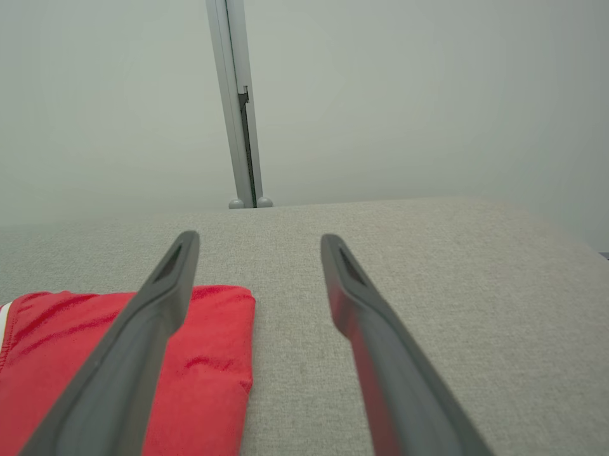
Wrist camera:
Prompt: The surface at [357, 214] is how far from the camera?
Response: Depth: 42.8 cm.

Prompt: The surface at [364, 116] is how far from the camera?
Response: Depth: 64.1 cm.

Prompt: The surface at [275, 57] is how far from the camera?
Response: Depth: 57.9 cm.

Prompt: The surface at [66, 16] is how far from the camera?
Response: Depth: 51.7 cm.

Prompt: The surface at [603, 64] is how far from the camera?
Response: Depth: 59.5 cm.

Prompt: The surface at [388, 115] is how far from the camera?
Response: Depth: 64.2 cm.

